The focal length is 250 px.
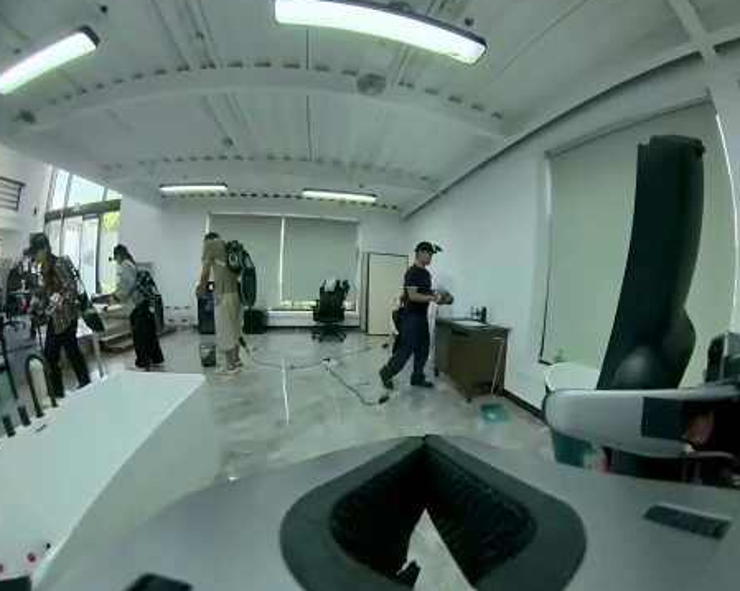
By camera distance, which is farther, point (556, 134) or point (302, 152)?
point (302, 152)

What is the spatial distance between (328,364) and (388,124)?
311.0 cm

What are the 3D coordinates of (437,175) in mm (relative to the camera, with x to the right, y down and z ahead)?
(1027, -1974, 3761)

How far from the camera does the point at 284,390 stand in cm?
253.9

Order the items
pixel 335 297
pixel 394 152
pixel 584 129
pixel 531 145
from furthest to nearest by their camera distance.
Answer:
pixel 335 297, pixel 394 152, pixel 531 145, pixel 584 129

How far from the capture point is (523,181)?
2164 millimetres

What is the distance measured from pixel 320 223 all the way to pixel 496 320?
4.339 m

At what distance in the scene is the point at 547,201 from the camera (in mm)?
1988

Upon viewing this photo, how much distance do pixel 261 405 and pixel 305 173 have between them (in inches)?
125.13

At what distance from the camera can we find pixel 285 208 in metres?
5.293

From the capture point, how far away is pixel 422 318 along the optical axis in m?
2.555

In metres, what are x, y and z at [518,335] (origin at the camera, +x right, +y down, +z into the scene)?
(1.461, 0.385, 2.167)

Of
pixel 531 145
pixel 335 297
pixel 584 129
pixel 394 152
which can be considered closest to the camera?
pixel 584 129

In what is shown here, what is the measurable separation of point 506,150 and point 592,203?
130.4 cm

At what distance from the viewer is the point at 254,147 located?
10.255 ft

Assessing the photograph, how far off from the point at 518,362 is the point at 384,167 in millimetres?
3358

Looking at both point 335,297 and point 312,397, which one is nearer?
point 312,397

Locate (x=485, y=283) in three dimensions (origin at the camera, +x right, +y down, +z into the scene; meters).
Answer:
(1.354, -0.154, 2.742)

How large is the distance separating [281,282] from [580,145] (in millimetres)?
5577

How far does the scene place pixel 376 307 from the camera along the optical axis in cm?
546.2

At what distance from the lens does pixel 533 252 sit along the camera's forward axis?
2032mm

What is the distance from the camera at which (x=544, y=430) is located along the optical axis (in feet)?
5.182

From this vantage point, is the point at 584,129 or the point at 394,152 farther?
the point at 394,152
